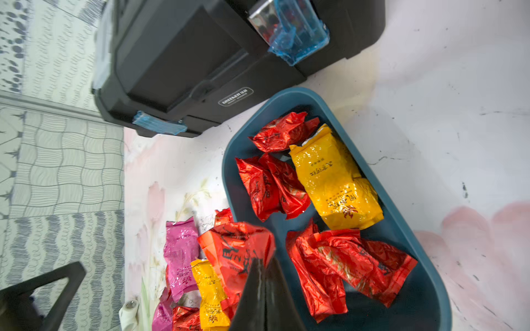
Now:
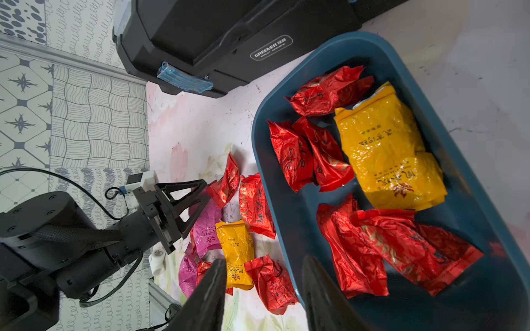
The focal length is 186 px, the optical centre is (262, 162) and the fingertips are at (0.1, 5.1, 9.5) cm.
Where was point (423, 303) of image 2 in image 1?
[381, 317]
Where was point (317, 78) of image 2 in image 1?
[274, 121]
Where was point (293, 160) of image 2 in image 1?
[259, 191]
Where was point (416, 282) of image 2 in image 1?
[371, 296]
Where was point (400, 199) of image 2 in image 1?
[349, 219]
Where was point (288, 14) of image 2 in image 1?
[244, 74]
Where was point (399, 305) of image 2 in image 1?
[361, 322]
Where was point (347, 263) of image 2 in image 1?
[312, 286]
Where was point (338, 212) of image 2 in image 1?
[301, 237]
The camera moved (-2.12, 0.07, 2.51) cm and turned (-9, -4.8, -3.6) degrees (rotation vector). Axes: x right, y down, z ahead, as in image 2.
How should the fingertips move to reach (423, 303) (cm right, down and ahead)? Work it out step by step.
Match in image 1: (381, 317)
Lens distortion: small
With the camera's turn undone = (381, 317) rotated by (9, 4.8, 3.6) degrees = (380, 286)
Shift in x = 380 - 423 = -43 px
Pixels from centre = 380 - 262 = 118 px
Depth = (focal length * move right - pixels from centre * move ahead) / shift = (186 * (-2.12) - 118 * 2.51) / (-43) = (-394.32 - 296.18) / (-43) = -690.5 / (-43) = 16.1 cm
Right of the camera ≈ 14.1 cm
Down from the camera ≈ 11.5 cm
From the fingertips = (right, down, depth) - fingertips = (14.1, 11.5, 16.1) - (0.1, 5.1, 9.5) = (14.0, 6.4, 6.6) cm
Between the fingers? no
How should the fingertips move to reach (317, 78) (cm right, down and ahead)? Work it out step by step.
Match in image 1: (274, 121)
Lens distortion: small
With the camera's turn undone = (274, 121) rotated by (9, 4.8, 3.6) degrees = (294, 90)
Shift in x = 294 - 317 = -23 px
Pixels from centre = 294 - 262 = 32 px
Depth = (focal length * move right - pixels from centre * move ahead) / shift = (186 * (-2.12) - 32 * 2.51) / (-23) = (-394.32 - 80.32) / (-23) = -474.64 / (-23) = 20.6 cm
Right of the camera ≈ 6.1 cm
Down from the camera ≈ -8.7 cm
From the fingertips = (right, down, depth) - fingertips = (6.1, -8.7, 20.6) - (0.1, 5.1, 9.5) = (6.0, -13.8, 11.1) cm
Between the fingers? no
